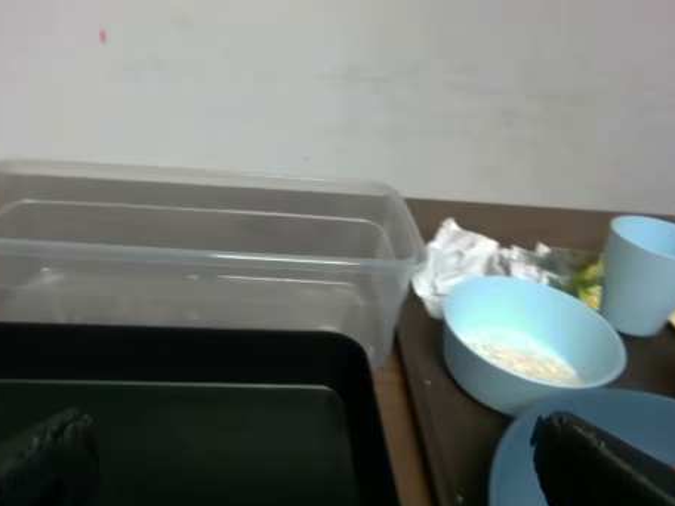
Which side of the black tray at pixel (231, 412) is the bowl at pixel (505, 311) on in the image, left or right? Right
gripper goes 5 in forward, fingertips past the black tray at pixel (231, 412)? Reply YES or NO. NO
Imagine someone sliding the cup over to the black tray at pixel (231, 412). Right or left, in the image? Left
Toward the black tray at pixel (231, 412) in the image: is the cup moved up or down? Down
